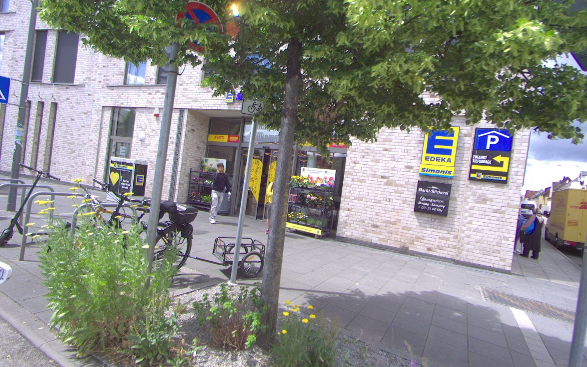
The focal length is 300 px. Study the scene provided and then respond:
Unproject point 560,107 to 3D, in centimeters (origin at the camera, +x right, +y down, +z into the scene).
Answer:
(183, -56, 208)

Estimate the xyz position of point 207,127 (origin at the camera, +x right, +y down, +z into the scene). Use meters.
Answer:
(-3.60, -2.53, 12.43)

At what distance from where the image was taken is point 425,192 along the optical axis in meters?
7.83

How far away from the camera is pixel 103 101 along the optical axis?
43.8ft

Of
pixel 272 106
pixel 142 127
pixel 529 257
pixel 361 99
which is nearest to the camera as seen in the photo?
pixel 361 99

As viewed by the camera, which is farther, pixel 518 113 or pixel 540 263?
pixel 540 263

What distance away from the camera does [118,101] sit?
12934 millimetres

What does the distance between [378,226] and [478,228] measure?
7.81ft

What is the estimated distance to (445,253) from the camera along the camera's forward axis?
7677mm

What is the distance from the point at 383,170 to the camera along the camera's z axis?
836 cm

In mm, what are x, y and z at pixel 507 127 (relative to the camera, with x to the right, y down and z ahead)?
(1541, -449, 2189)

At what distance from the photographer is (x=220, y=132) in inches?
511

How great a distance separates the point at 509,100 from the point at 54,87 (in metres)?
18.3

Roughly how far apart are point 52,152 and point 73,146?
1.38 m

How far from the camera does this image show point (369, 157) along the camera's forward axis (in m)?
8.54

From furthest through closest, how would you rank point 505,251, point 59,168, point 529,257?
1. point 59,168
2. point 529,257
3. point 505,251

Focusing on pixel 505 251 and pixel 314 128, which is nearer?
pixel 314 128

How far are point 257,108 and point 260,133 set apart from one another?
7102 mm

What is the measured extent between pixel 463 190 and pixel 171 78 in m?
7.34

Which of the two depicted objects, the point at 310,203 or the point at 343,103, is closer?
the point at 343,103

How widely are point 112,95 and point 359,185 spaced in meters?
11.4

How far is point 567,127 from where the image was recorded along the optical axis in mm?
2017

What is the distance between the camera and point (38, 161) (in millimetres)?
14513
